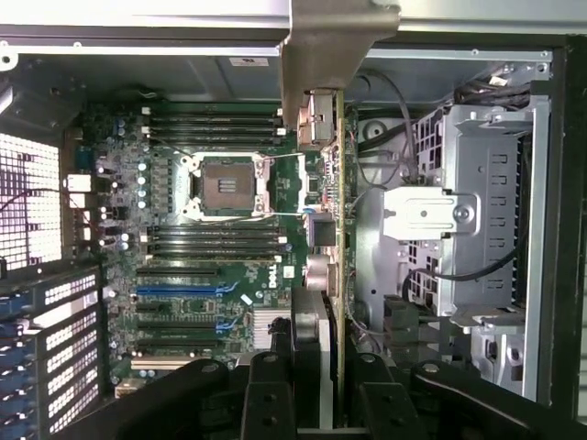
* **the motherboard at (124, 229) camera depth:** 40 cm
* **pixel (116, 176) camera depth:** 40 cm
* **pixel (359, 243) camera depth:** 42 cm
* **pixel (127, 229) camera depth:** 40 cm
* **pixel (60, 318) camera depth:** 33 cm
